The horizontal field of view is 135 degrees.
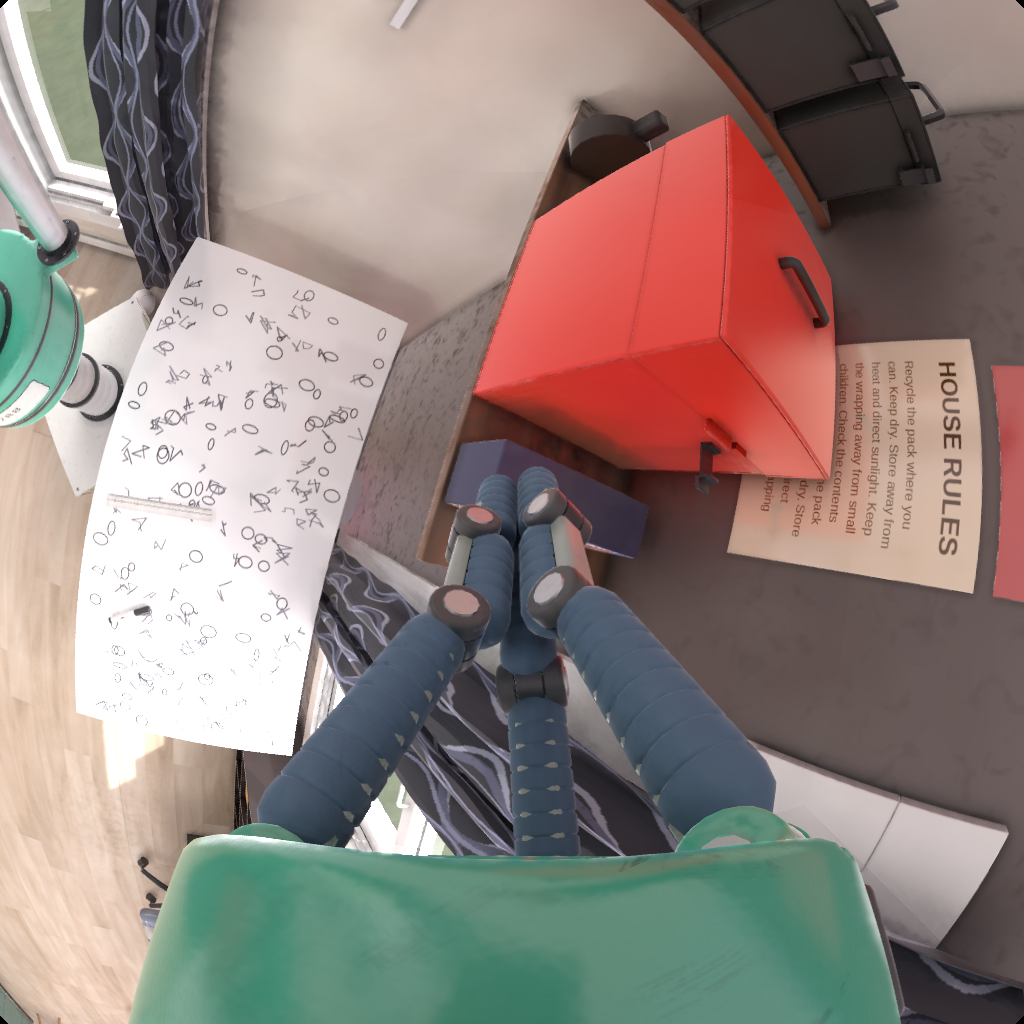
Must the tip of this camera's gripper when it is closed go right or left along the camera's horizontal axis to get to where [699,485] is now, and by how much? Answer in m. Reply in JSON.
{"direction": "right", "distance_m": 0.159}

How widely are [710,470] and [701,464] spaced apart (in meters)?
0.02

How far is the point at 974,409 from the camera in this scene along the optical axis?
8.60 inches

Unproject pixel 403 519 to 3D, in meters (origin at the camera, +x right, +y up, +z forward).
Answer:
(-0.297, -0.021, 1.160)

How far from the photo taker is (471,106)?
52.1 centimetres

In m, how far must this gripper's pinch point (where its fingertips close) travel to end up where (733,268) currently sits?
0.19

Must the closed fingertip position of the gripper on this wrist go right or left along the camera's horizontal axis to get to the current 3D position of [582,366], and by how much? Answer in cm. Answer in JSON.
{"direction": "right", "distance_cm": 4.6}

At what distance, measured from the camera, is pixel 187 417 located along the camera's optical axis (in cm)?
87.1

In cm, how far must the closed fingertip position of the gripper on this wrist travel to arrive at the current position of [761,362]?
17.9

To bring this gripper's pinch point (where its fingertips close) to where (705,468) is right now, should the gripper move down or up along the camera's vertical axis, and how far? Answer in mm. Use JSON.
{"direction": "up", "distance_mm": 37}

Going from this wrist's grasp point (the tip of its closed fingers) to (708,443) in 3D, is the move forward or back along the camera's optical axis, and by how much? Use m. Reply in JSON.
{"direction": "forward", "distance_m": 0.183}

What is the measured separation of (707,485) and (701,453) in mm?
29

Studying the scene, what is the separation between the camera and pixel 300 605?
1.09 metres

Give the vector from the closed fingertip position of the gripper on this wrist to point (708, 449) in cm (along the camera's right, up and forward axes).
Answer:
(17.2, 5.4, 18.9)

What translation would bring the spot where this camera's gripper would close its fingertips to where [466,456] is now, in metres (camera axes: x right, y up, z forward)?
(-0.045, 0.050, 0.231)

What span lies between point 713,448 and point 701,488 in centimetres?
3.8

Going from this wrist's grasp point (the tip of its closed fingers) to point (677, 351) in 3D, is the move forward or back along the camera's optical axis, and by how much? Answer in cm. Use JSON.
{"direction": "forward", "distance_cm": 5.9}

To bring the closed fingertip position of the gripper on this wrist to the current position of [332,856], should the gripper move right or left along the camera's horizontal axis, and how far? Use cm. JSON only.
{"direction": "left", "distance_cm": 1.6}

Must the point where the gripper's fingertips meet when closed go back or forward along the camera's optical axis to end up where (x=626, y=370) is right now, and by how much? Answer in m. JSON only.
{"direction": "forward", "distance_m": 0.107}

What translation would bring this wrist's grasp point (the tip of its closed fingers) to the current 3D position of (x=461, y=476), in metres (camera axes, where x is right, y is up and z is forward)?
(-0.049, 0.031, 0.227)
